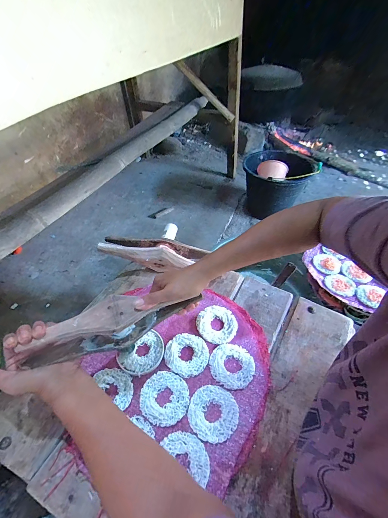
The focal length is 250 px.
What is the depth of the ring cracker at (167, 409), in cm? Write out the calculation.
Edges: (164, 370), (164, 427)
Real span ≈ 9.4 cm
Span in the image = 427 − 370 = 57 px
Depth = focal length × real span / span in the image = 250 × 9.4 / 57 = 41.2 cm
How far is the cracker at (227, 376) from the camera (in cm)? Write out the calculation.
Edges: (209, 366), (255, 366)
Real span ≈ 8.5 cm
Span in the image = 255 − 209 = 46 px
Depth = focal length × real span / span in the image = 250 × 8.5 / 46 = 46.2 cm
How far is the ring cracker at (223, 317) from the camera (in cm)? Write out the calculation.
Edges: (195, 325), (237, 325)
Real span ≈ 8.7 cm
Span in the image = 237 − 195 = 42 px
Depth = focal length × real span / span in the image = 250 × 8.7 / 42 = 51.8 cm
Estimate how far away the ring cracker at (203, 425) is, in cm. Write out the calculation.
Edges: (212, 385), (212, 444)
Real span ≈ 9.5 cm
Span in the image = 444 − 385 = 59 px
Depth = focal length × real span / span in the image = 250 × 9.5 / 59 = 40.3 cm
